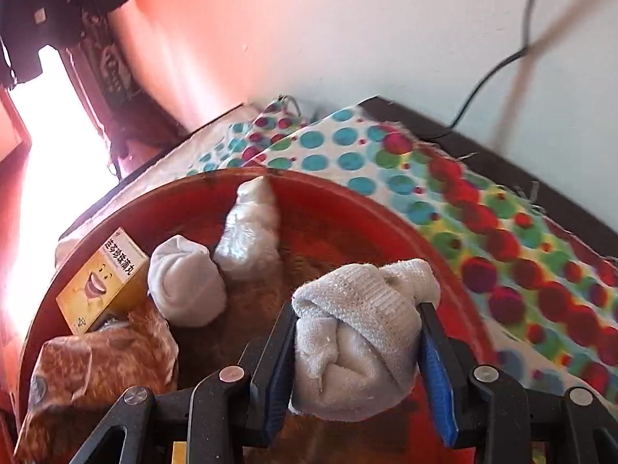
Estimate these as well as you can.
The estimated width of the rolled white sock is 0.038 metres.
